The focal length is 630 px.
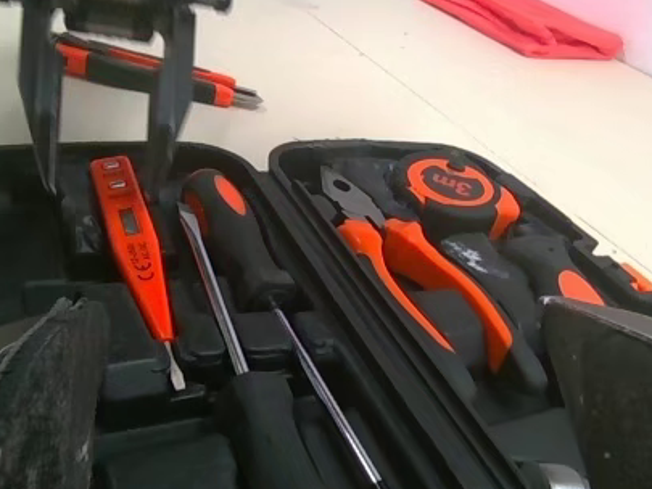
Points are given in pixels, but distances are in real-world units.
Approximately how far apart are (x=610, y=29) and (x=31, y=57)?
2.430 feet

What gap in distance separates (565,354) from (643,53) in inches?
30.72

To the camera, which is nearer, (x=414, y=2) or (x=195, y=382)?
(x=195, y=382)

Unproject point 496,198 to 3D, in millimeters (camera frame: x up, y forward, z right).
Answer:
(23, 332, 87)

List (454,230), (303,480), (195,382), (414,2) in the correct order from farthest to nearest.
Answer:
(414,2) > (454,230) > (195,382) > (303,480)

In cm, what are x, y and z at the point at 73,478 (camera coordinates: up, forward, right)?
(-2.9, 7.7, -3.2)

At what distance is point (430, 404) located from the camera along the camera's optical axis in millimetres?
207

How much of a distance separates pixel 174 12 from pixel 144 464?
0.169m

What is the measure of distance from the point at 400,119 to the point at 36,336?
42.8 centimetres

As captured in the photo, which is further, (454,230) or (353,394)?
(454,230)

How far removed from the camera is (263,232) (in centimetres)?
27.4

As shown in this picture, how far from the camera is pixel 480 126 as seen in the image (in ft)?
1.653

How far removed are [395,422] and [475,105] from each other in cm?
39.8

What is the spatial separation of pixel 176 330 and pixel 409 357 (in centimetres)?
8.2

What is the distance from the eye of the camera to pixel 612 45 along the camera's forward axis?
2.514 feet

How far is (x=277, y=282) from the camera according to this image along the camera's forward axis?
9.50 inches

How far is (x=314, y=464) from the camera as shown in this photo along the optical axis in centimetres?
19.1

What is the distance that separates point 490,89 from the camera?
0.589m

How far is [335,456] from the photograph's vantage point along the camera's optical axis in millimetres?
195

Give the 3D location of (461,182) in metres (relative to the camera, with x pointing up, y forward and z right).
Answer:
(0.032, 0.338, 0.070)

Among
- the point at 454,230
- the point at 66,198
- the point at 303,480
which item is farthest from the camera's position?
the point at 454,230

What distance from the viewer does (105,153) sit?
289 mm

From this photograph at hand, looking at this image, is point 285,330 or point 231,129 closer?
point 285,330
